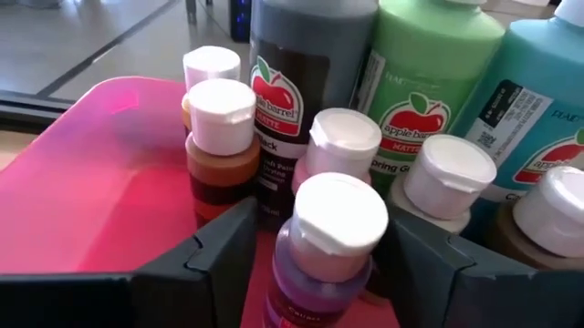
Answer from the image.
- gripper to the brown-orange bottle near (222, 145): go left or go right? Tell me briefly.
- I'd say left.
- Teleop check: in the wrist view, should I jog up or down to line up with the brown-orange bottle near (222, 145), and how far (centimetres)? Tell me briefly.
- You need 1.9 cm up.
- From the tips of the fingers, how far is it to the purple bottle near (325, 251) (centimetres)? Tell me briefly.
- 3.3 cm in a straight line.
